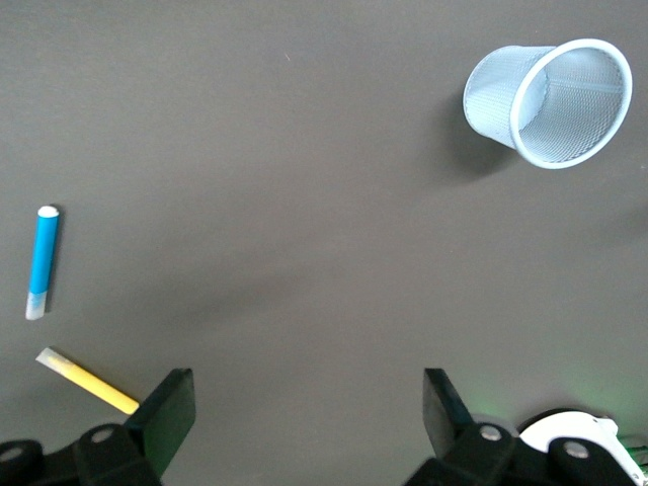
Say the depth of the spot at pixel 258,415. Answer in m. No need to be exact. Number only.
0.53
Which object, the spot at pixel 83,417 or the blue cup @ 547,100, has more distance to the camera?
spot at pixel 83,417
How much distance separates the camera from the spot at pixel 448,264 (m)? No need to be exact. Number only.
0.45
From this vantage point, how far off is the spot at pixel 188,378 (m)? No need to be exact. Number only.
0.15
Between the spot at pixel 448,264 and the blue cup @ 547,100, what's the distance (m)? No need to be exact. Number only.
0.19
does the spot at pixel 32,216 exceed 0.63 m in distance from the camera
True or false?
false
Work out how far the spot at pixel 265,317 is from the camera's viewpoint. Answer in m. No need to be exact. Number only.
0.45
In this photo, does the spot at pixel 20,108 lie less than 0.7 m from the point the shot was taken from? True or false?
true
